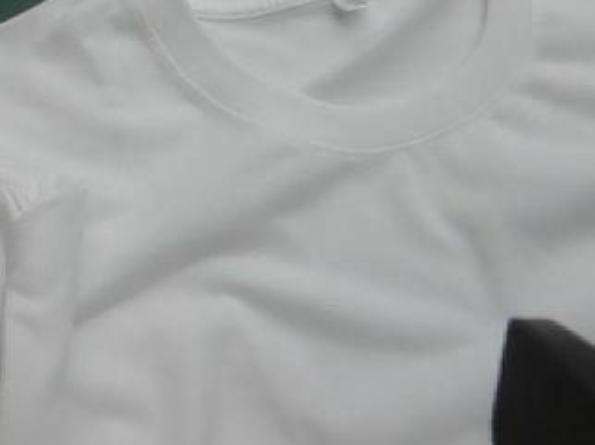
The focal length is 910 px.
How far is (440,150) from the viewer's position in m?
0.397

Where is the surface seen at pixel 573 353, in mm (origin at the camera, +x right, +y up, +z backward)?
(31, -15, -111)

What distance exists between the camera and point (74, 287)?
34.3 centimetres

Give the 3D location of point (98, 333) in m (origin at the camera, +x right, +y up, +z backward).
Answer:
(-0.077, -0.043, -0.352)

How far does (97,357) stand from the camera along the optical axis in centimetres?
35.0

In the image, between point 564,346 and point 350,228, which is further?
point 350,228

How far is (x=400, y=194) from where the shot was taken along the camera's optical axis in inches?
15.27

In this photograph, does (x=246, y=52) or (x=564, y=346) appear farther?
(x=246, y=52)

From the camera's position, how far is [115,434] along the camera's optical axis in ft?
1.123

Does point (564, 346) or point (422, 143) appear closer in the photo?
point (564, 346)

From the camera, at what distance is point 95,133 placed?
0.374m

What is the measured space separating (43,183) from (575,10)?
0.250 m

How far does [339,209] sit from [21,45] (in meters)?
0.154

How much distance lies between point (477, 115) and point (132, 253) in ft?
0.527

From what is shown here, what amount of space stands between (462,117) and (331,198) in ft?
0.231

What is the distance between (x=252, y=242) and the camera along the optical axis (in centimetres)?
37.1

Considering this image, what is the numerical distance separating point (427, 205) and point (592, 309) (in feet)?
0.244

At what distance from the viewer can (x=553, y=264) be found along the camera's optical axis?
39.1 cm

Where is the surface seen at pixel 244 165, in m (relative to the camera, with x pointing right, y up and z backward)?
(-0.022, 0.024, -0.379)

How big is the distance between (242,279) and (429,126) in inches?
4.17

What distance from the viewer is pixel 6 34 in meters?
0.383
